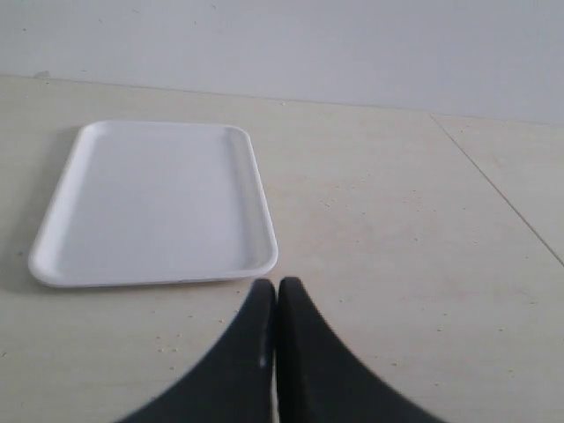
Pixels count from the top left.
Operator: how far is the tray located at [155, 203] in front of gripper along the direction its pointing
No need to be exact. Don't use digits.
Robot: twelve inches
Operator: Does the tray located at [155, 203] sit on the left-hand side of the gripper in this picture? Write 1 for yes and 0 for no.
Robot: 1
